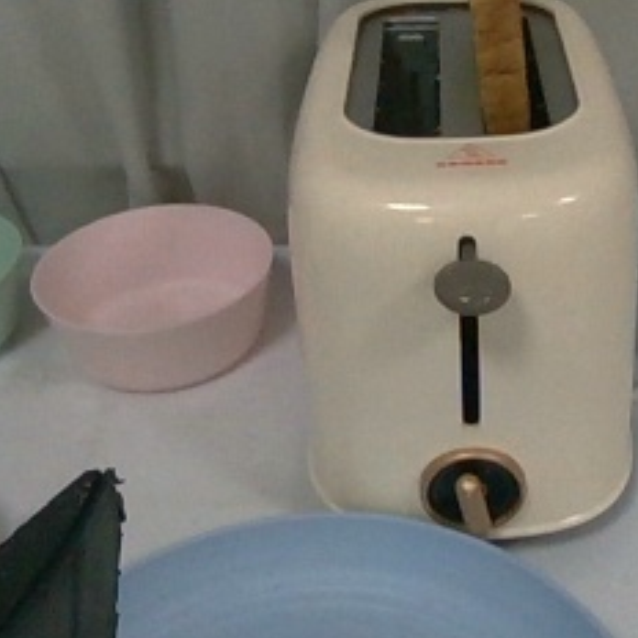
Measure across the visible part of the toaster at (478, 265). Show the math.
Real size ≈ 12.1 cm
Edge pixels: (292, 265), (636, 265)
Size in the image = 636 - 292 = 344 px
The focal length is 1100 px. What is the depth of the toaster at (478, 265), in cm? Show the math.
Depth = focal length × real size / size in the image = 1100 × 12.1 / 344 = 38.7 cm
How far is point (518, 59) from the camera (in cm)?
41.2
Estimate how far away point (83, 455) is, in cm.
48.9
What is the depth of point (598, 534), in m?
0.441
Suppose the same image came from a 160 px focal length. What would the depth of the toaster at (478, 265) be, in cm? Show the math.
Depth = focal length × real size / size in the image = 160 × 12.1 / 344 = 5.6 cm
